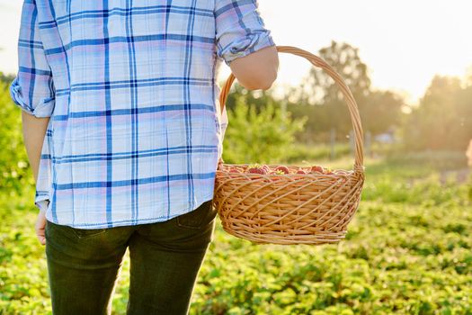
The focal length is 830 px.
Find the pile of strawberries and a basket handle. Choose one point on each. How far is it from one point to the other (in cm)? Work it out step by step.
Pile of strawberries: pixel (282, 170), depth: about 238.2 cm
Basket handle: pixel (343, 91), depth: about 227.2 cm
Gap in the image plane: about 27.3 cm
Depth gap = 238.2 - 227.2 = 11.0 cm
Straight-line distance = sqrt(gap in the image plane^2 + depth gap^2) = sqrt(27.3^2 + 11.0^2) = 29.4 cm
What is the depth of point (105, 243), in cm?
197.4
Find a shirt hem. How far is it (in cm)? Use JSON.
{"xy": [130, 220], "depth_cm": 194.5}
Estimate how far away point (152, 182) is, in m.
1.952
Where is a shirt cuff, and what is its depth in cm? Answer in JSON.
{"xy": [246, 46], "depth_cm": 195.8}
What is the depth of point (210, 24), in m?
1.981
